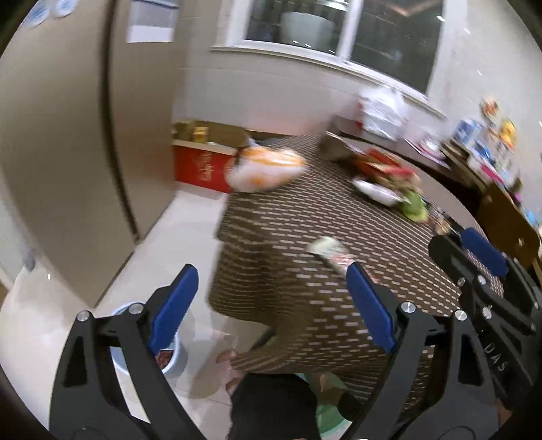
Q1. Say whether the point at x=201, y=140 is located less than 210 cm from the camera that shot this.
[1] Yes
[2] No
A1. [1]

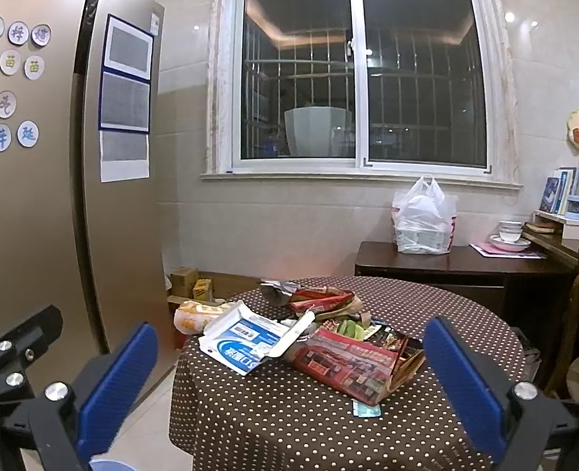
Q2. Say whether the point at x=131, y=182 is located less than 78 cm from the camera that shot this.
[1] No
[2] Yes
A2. [1]

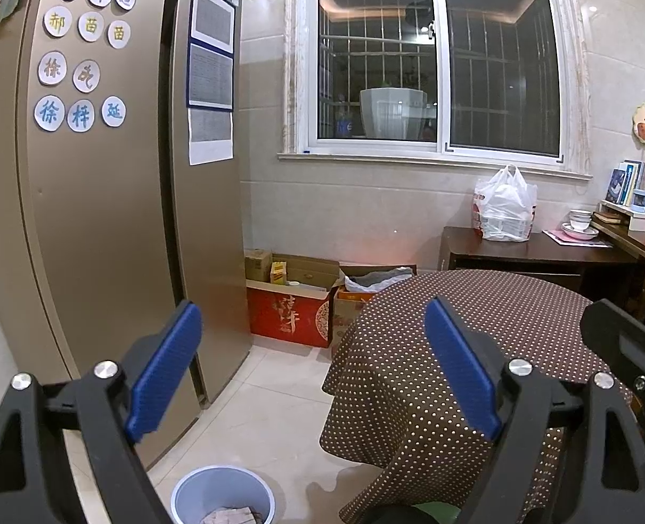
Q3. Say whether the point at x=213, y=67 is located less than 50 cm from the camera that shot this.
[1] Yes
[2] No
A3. [2]

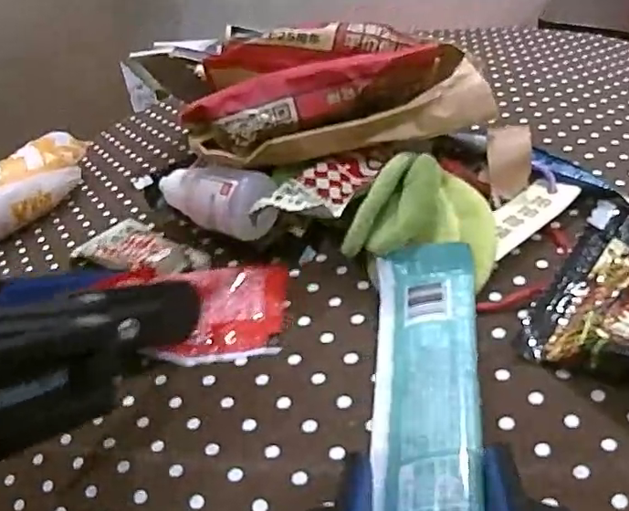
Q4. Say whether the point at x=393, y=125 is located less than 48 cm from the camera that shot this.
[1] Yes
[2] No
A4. [1]

